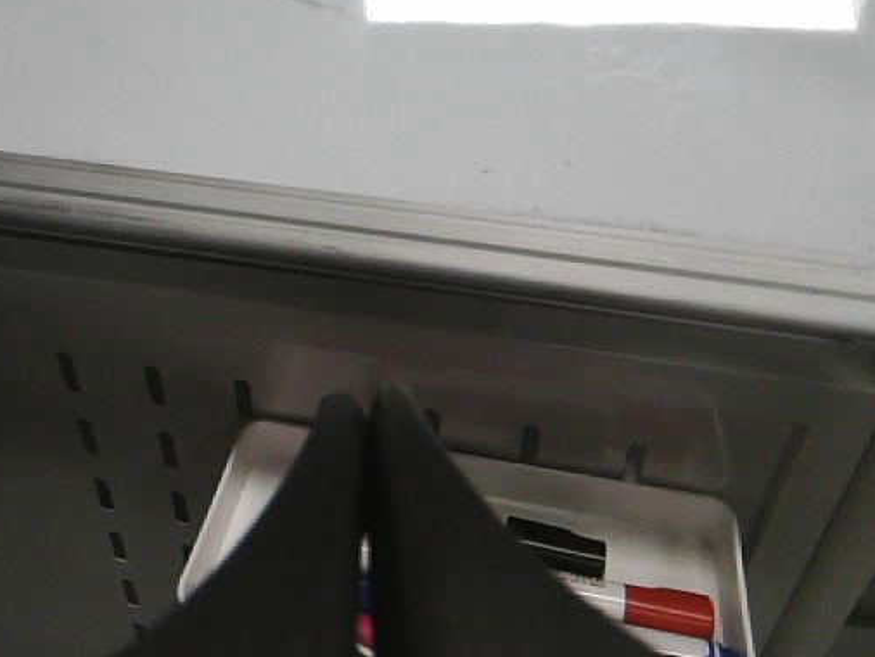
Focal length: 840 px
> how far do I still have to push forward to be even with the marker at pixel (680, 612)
5.6 inches
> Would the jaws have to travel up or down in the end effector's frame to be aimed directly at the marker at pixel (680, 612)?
Down
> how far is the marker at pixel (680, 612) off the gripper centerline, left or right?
Right 4.5 inches
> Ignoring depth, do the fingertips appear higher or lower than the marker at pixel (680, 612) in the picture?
Higher
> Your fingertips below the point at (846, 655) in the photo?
No
